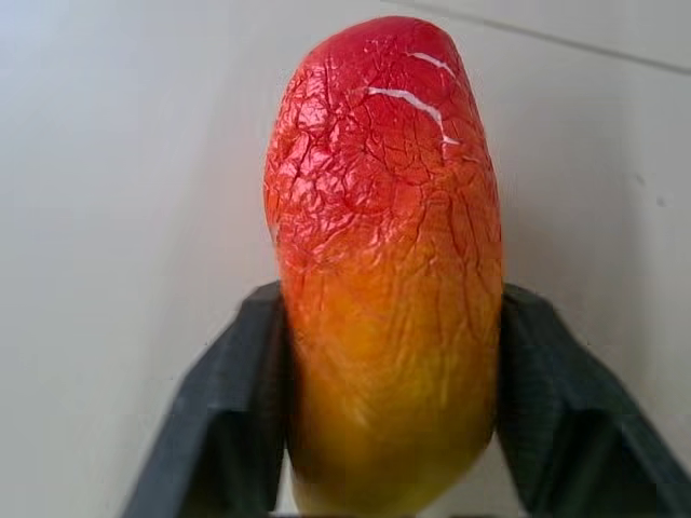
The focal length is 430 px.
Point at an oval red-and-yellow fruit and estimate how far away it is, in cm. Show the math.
Position in the image: (382, 204)
Edges: (280, 276), (501, 255)
Apparent size = sqrt((501 - 280)^2 + (276 - 255)^2) = 222 px
Real size ≈ 3.9 cm
Distance from the camera = focal length * real size / apparent size = 430 * 3.9 / 222 = 7.6 cm
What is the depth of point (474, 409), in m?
0.068
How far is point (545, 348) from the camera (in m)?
0.066
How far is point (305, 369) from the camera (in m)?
0.070
